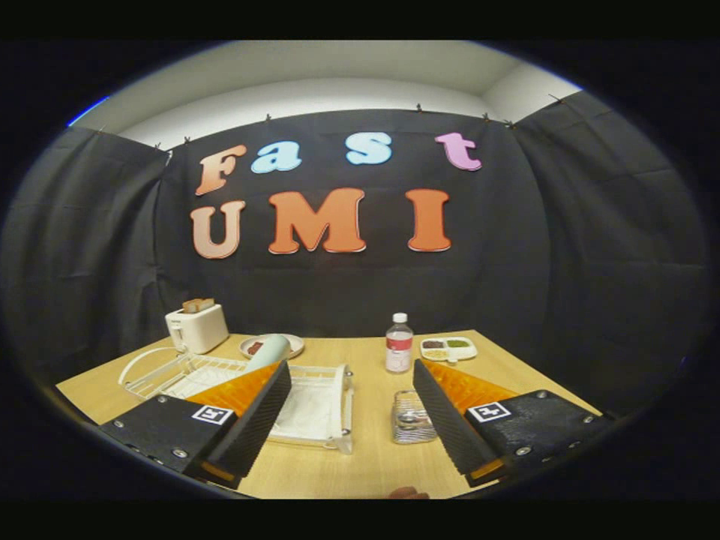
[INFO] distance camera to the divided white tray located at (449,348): 617 millimeters
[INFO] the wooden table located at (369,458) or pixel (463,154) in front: the wooden table located at (369,458)
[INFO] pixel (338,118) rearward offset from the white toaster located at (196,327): 192 millimeters
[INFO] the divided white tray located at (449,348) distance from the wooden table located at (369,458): 436 millimeters
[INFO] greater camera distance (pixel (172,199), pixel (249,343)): pixel (172,199)
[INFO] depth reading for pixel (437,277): 796 millimeters
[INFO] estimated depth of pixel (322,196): 785 millimeters
